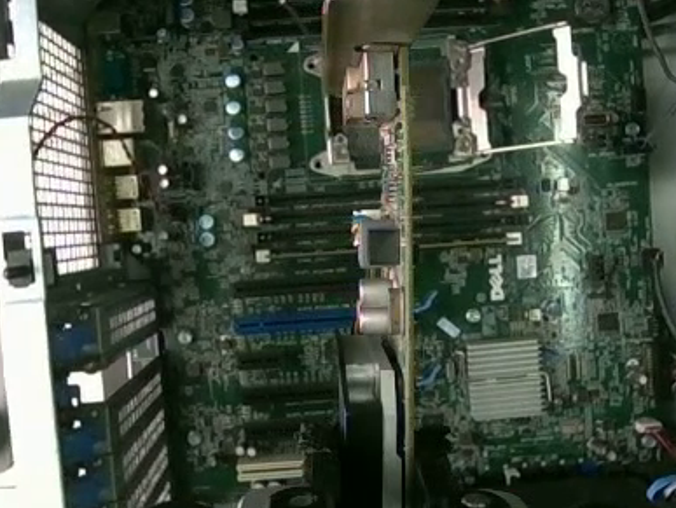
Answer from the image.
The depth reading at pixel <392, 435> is 13.9 cm.
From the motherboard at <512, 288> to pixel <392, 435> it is 27.2 cm.
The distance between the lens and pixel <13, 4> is 25.0 cm.
